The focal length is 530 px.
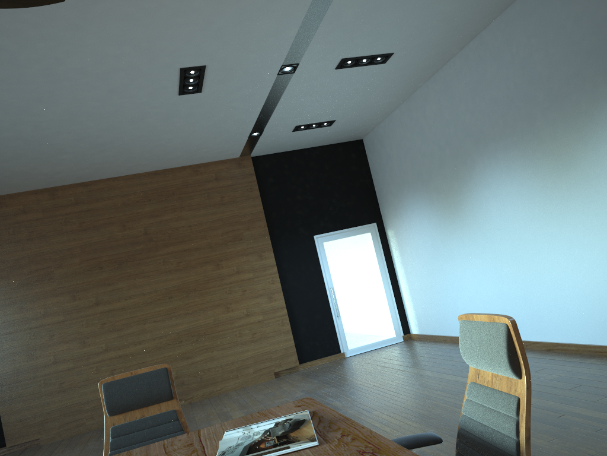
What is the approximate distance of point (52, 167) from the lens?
7149 millimetres

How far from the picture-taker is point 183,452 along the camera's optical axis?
7.30ft

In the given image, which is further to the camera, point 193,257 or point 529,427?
point 193,257

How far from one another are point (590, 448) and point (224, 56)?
4.44m

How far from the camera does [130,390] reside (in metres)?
2.90

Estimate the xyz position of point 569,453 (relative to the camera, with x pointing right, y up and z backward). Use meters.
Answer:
(1.62, -1.23, -3.20)

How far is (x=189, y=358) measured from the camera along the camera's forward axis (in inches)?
325

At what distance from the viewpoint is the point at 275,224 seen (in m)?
8.97

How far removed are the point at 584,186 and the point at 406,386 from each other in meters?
2.77

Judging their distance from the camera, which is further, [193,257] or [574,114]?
[193,257]

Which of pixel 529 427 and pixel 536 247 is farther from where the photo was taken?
pixel 536 247

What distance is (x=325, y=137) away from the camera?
29.2 feet

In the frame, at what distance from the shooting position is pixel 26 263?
7.82 meters

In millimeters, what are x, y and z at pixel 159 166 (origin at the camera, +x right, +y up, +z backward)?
(-2274, 1355, -8307)

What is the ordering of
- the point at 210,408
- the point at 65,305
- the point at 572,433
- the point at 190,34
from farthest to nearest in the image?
the point at 65,305 > the point at 210,408 > the point at 190,34 > the point at 572,433

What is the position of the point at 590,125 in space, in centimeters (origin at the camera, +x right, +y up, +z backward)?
(266, 117, -487)

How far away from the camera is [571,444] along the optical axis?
3.33m

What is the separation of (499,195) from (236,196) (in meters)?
4.26

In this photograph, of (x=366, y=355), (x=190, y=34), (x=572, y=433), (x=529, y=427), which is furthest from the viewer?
(x=366, y=355)

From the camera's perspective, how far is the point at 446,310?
802 cm

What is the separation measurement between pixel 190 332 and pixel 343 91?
14.2 ft

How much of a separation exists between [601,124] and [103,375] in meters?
7.19

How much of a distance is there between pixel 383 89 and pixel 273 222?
2965 millimetres
